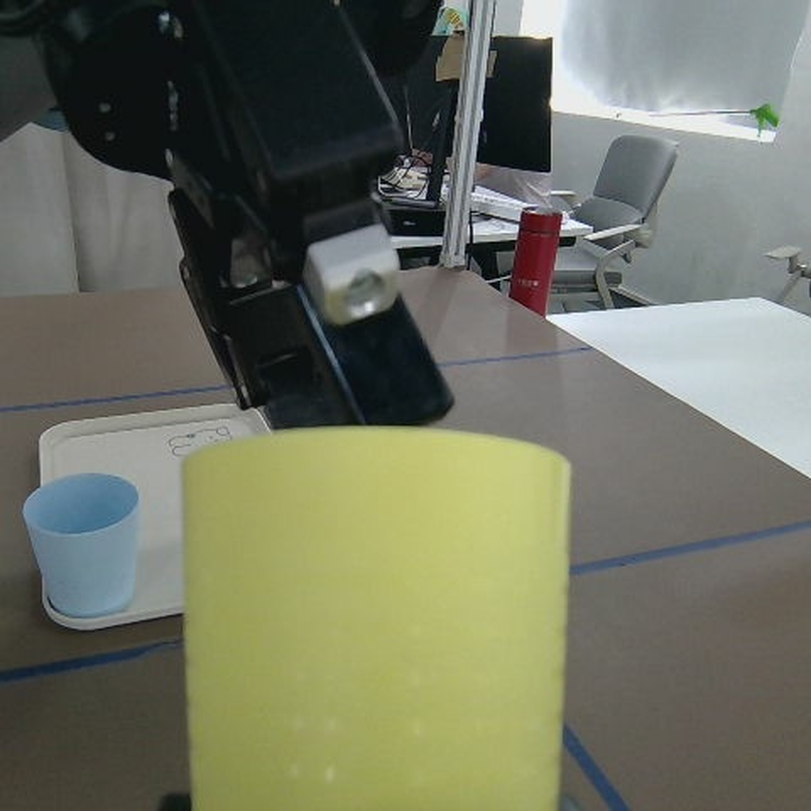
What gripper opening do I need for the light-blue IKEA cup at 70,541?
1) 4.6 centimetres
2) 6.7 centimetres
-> 2)
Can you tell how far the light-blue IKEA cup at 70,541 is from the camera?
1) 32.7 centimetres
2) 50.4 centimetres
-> 2)
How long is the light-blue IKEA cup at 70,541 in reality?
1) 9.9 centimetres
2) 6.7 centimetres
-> 1)
